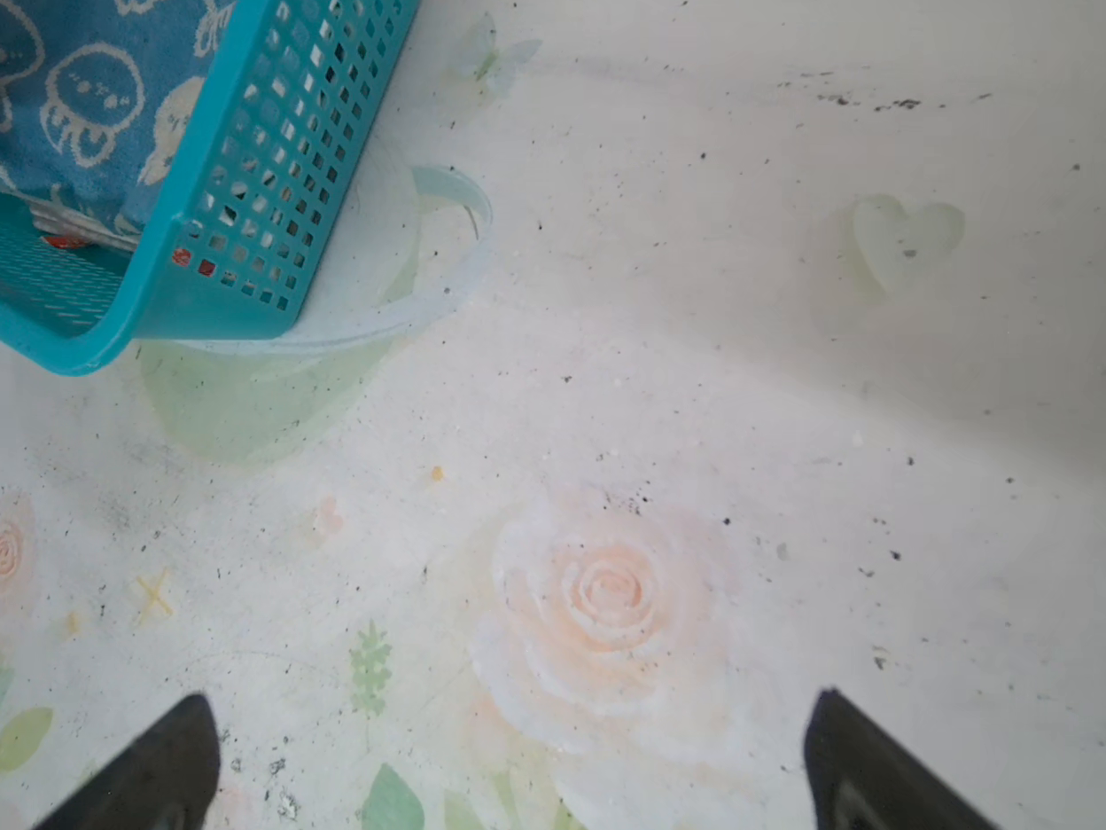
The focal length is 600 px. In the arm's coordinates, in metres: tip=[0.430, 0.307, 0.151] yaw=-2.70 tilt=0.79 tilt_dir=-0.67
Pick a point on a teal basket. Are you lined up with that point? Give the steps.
Teal basket: pixel (310, 61)
Spot straight below the gripper: (661, 608)
Error right in the picture: about -0.115 m
Error up in the picture: about 0.201 m
Picture right, in the arm's axes = (cos(yaw), sin(yaw)) = (cos(-2.70), sin(-2.70)) = (-0.904, -0.427)
Picture up, in the arm's axes = (-sin(yaw), cos(yaw)) = (0.427, -0.904)
Move = error right * picture right + error up * picture up = -0.115 * (-0.904, -0.427) + 0.201 * (0.427, -0.904) = (0.190, -0.133) m
New position = tip + move = (0.430, 0.307) + (0.190, -0.133) = (0.620, 0.174) m
Distance to move = sqrt(0.190^2 + (-0.133)^2) = 0.232 m
Lined up (within 0.02 m)? 0.232 >= 0.02, so no
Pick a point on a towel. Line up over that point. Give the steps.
Towel: pixel (92, 43)
Spot straight below the gripper: (661, 608)
Error right in the picture: about -0.286 m
Error up in the picture: about 0.277 m
Picture right, in the arm's axes = (cos(yaw), sin(yaw)) = (cos(-2.70), sin(-2.70)) = (-0.904, -0.427)
Picture up, in the arm's axes = (-sin(yaw), cos(yaw)) = (0.427, -0.904)
Move = error right * picture right + error up * picture up = -0.286 * (-0.904, -0.427) + 0.277 * (0.427, -0.904) = (0.377, -0.128) m
New position = tip + move = (0.430, 0.307) + (0.377, -0.128) = (0.807, 0.179) m
Distance to move = sqrt(0.377^2 + (-0.128)^2) = 0.398 m
Lined up before the move (within 0.02 m)? 0.398 >= 0.02, so no
